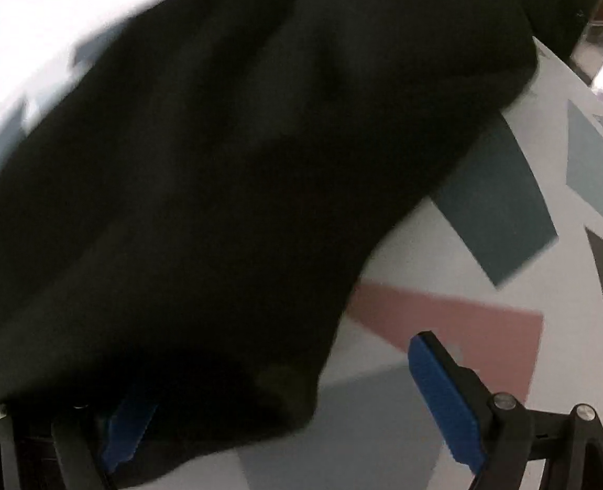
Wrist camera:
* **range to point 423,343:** 4 inches
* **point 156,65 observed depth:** 5 inches
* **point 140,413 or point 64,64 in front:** Point 140,413
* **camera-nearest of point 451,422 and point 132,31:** Point 451,422
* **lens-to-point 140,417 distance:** 3 inches
